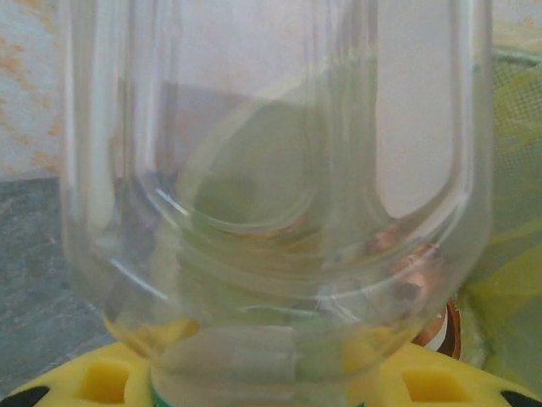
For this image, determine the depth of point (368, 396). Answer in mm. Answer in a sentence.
The camera is separated from point (368, 396) by 63 millimetres.
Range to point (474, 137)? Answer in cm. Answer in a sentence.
The z-distance from the camera to point (474, 137) is 26.6 centimetres.
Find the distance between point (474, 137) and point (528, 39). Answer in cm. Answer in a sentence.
The distance separating point (474, 137) and point (528, 39) is roughly 7.4 centimetres.
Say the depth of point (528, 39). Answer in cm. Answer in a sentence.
Along the camera's viewing axis, point (528, 39) is 20.7 centimetres out.
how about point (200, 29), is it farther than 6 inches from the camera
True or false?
True.
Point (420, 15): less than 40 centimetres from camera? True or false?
True.
